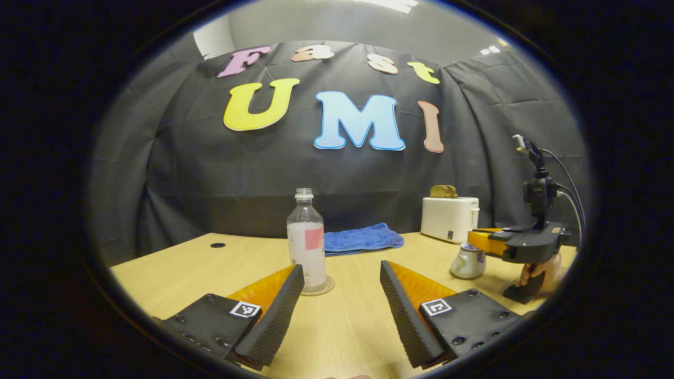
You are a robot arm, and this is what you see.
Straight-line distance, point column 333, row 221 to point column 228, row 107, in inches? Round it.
30
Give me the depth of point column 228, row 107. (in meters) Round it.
0.57
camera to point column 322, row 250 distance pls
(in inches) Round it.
11
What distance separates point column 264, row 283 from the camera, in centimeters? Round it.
10
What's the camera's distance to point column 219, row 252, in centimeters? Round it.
42
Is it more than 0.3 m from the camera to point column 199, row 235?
Yep
